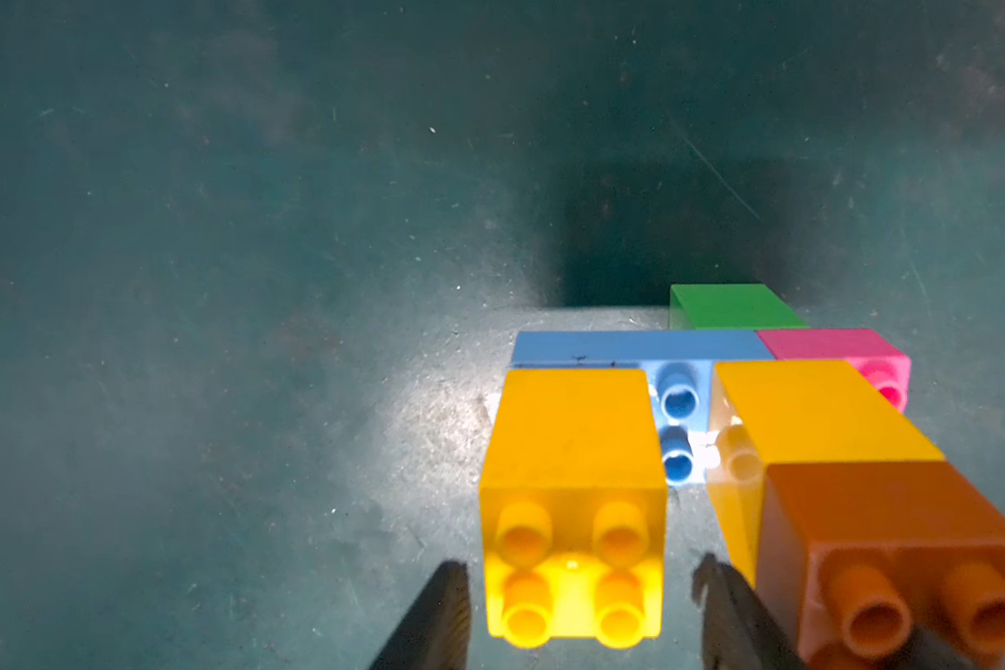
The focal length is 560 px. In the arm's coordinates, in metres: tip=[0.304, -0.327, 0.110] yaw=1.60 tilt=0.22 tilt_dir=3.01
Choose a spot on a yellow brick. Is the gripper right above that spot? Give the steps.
Yellow brick: pixel (572, 469)
Spot straight below the gripper: (585, 603)
Offset right in the picture ≈ -0.002 m
Offset up in the picture ≈ 0.021 m
Picture right, in the arm's axes = (cos(yaw), sin(yaw)) = (cos(1.60), sin(1.60)) = (-0.029, 1.000)
Picture up, in the arm's axes = (-sin(yaw), cos(yaw)) = (-1.000, -0.029)
Move = offset right * picture right + offset up * picture up = -0.002 * (-0.029, 1.000) + 0.021 * (-1.000, -0.029) = (-0.021, -0.003) m
New position = tip + move = (0.304, -0.327) + (-0.021, -0.003) = (0.283, -0.330) m
Length of the move = sqrt((-0.021)^2 + (-0.003)^2) = 0.021 m
Lined up (within 0.02 m)? 0.021 >= 0.02, so no
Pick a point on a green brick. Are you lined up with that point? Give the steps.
Green brick: pixel (705, 307)
Spot straight below the gripper: (585, 603)
Offset right in the picture ≈ 0.037 m
Offset up in the picture ≈ 0.028 m
Picture right, in the arm's axes = (cos(yaw), sin(yaw)) = (cos(1.60), sin(1.60)) = (-0.029, 1.000)
Picture up, in the arm's axes = (-sin(yaw), cos(yaw)) = (-1.000, -0.029)
Move = offset right * picture right + offset up * picture up = 0.037 * (-0.029, 1.000) + 0.028 * (-1.000, -0.029) = (-0.029, 0.036) m
New position = tip + move = (0.304, -0.327) + (-0.029, 0.036) = (0.275, -0.291) m
Length of the move = sqrt((-0.029)^2 + 0.036^2) = 0.046 m
Lined up (within 0.02 m)? 0.046 >= 0.02, so no
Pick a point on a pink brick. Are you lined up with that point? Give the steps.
Pink brick: pixel (854, 345)
Spot straight below the gripper: (585, 603)
Offset right in the picture ≈ 0.067 m
Offset up in the picture ≈ 0.027 m
Picture right, in the arm's axes = (cos(yaw), sin(yaw)) = (cos(1.60), sin(1.60)) = (-0.029, 1.000)
Picture up, in the arm's axes = (-sin(yaw), cos(yaw)) = (-1.000, -0.029)
Move = offset right * picture right + offset up * picture up = 0.067 * (-0.029, 1.000) + 0.027 * (-1.000, -0.029) = (-0.029, 0.066) m
New position = tip + move = (0.304, -0.327) + (-0.029, 0.066) = (0.275, -0.261) m
Length of the move = sqrt((-0.029)^2 + 0.066^2) = 0.072 m
Lined up (within 0.02 m)? 0.072 >= 0.02, so no
